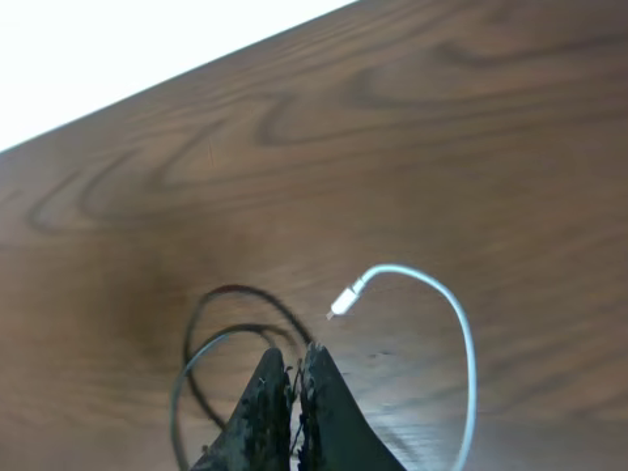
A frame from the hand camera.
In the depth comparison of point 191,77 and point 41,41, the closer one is point 41,41.
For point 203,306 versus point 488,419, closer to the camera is point 488,419.
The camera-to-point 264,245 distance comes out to 38.6 centimetres.
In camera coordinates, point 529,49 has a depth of 32.0 centimetres.
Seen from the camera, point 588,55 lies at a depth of 30.6 centimetres.
